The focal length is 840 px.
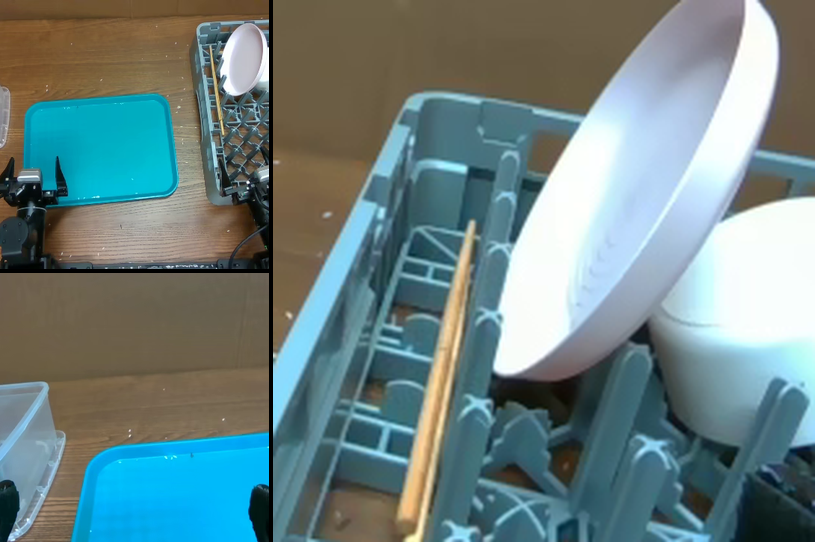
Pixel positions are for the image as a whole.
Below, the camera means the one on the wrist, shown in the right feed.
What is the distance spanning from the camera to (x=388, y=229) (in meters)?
0.411

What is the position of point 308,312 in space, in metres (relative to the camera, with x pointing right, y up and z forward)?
(-0.078, -0.014, 0.272)

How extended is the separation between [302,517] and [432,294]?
0.641ft

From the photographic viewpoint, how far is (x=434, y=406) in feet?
1.149

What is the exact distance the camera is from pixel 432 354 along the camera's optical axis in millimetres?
417

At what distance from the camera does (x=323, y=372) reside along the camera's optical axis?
289 millimetres

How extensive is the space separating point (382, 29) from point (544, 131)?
17.4cm

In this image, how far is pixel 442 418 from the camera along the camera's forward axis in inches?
13.27

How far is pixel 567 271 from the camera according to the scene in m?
0.406

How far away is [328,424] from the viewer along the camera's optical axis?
1.031 ft

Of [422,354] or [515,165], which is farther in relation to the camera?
[515,165]

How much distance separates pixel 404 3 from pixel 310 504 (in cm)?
39.5

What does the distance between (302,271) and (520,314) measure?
0.154 metres

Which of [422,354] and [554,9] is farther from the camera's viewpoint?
[554,9]

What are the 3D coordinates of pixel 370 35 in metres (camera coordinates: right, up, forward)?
(-0.125, 0.172, 0.597)

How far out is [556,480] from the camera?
0.360m

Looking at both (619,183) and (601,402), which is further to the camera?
(619,183)
